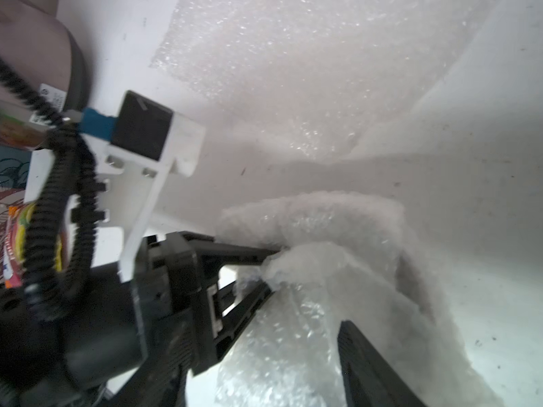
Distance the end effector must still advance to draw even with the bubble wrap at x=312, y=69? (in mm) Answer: 172
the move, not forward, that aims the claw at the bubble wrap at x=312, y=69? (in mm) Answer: 42 to the right, then 96 up
